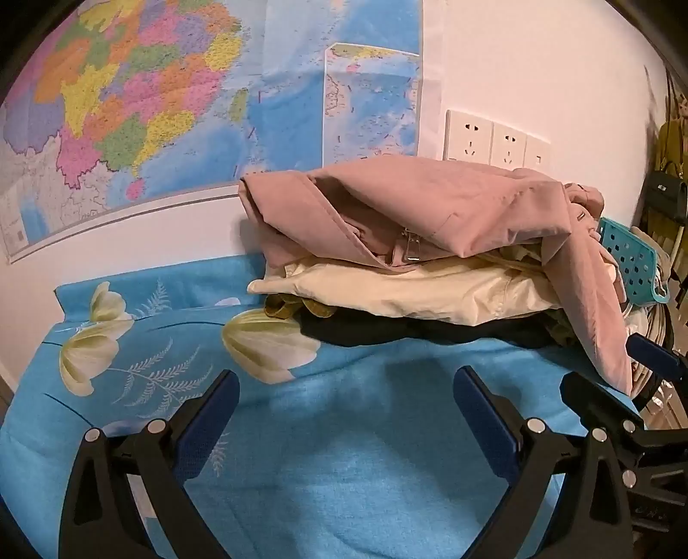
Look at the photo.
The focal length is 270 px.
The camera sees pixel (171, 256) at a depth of 34 cm.
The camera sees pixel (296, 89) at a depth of 25 cm.
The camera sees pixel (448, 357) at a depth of 27 cm.
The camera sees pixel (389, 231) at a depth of 22 cm.
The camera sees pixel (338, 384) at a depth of 25 cm.
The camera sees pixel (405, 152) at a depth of 32 cm.
